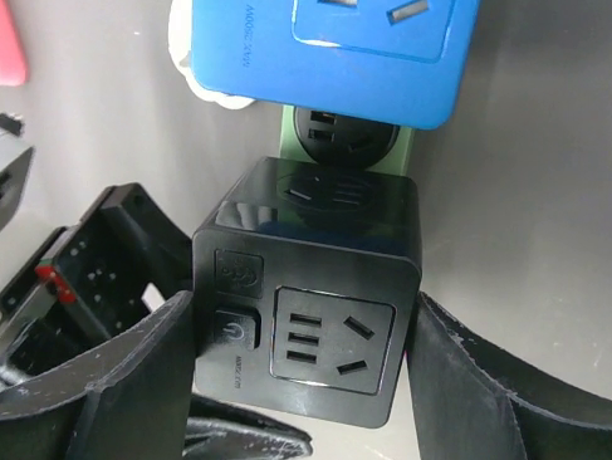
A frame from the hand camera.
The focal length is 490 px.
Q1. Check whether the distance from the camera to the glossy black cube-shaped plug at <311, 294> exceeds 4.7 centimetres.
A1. Yes.

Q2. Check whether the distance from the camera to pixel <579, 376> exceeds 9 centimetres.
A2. Yes.

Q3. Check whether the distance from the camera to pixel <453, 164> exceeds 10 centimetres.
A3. Yes.

